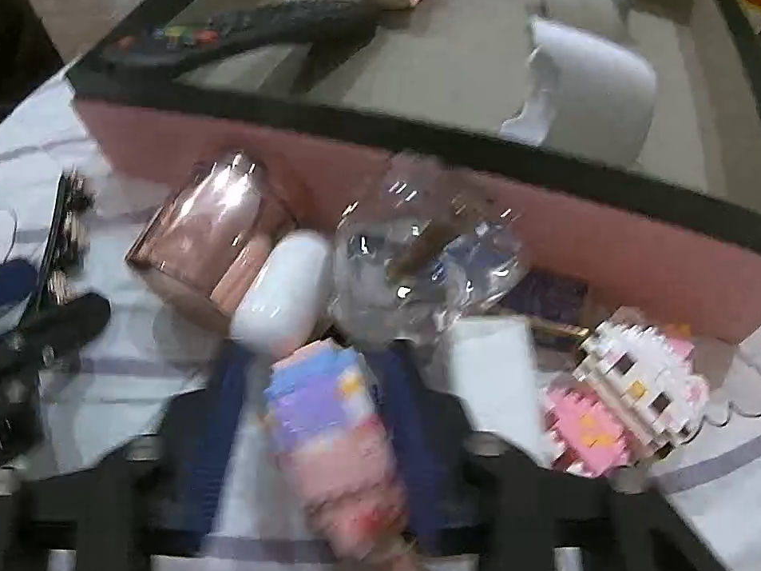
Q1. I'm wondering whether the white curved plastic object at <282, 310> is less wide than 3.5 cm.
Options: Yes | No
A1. Yes

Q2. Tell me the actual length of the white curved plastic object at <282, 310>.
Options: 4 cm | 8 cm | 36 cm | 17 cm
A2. 4 cm

